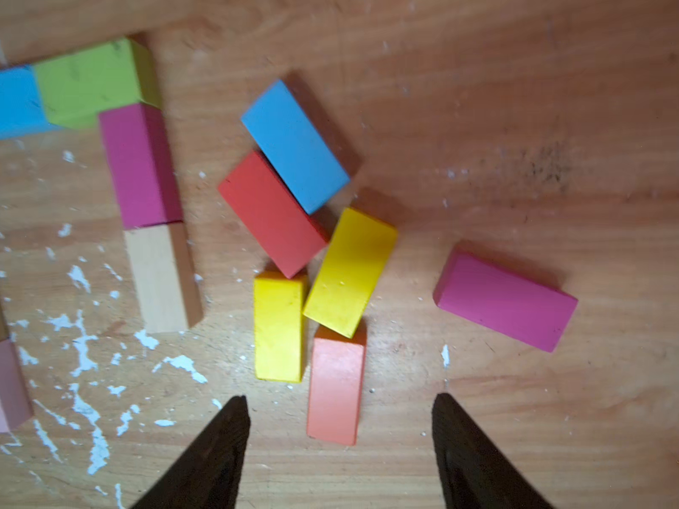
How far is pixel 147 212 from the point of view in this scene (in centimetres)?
16.3

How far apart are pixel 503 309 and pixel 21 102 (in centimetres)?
28.6

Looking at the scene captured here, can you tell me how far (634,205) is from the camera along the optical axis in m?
0.141

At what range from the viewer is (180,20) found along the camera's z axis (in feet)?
0.515

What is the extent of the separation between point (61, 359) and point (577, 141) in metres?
0.349

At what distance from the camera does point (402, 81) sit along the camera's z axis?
14.6cm

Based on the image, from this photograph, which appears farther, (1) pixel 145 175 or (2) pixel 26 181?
(2) pixel 26 181

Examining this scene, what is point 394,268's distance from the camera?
0.536ft

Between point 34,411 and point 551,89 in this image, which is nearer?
point 551,89

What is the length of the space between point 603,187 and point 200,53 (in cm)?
22.4

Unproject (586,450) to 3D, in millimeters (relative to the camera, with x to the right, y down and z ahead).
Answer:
(143, 105, 165)

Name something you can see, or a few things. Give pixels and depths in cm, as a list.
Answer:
- loose magenta block (506,301): 14.2 cm
- red block (271,213): 15.3 cm
- blue block (294,145): 14.7 cm
- orange block (336,423): 17.0 cm

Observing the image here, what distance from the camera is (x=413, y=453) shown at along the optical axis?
7.15 inches

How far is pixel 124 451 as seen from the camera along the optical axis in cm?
21.5

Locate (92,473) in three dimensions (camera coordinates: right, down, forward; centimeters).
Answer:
(-18.9, 15.6, 22.3)

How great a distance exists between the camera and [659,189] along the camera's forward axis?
0.138 m

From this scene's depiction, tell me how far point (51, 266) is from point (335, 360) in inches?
8.01

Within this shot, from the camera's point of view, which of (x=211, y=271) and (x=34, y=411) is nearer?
(x=211, y=271)
